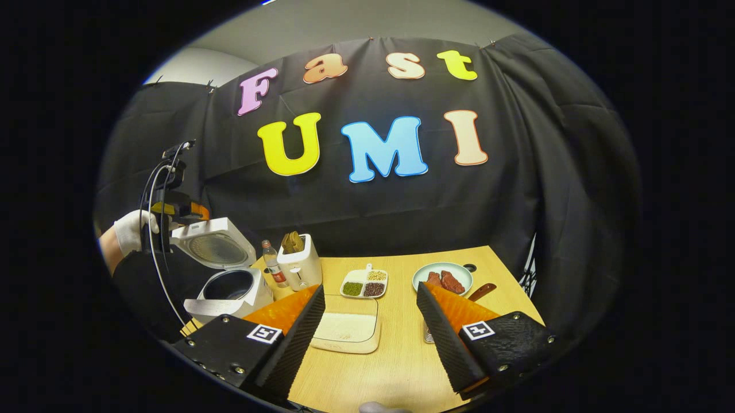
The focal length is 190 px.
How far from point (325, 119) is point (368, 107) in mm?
195

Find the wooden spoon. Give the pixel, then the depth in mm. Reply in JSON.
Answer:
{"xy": [481, 291], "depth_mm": 284}

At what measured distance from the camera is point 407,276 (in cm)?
60.0

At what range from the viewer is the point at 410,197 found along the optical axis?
778 mm

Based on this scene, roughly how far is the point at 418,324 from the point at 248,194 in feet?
3.157

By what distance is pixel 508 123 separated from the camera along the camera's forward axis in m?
0.613

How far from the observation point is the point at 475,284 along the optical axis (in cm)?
48.0

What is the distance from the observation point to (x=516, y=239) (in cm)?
69.3

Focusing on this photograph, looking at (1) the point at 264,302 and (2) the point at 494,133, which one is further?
(2) the point at 494,133

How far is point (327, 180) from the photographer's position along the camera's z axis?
78.4cm

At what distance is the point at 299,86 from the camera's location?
2.170ft

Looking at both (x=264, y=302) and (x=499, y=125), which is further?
(x=499, y=125)

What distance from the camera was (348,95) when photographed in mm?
680

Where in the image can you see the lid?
(213, 246)

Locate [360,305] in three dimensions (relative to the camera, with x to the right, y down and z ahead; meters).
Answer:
(-0.024, 0.319, 0.482)

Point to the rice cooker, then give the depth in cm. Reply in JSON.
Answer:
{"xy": [229, 289], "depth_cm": 44.3}

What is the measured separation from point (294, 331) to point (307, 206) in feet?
2.580

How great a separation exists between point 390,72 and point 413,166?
55.4 centimetres

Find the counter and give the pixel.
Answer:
[396,355]

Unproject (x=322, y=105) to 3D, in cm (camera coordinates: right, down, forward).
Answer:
(-20.8, -53.5, 69.2)

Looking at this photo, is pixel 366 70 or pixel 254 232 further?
pixel 254 232
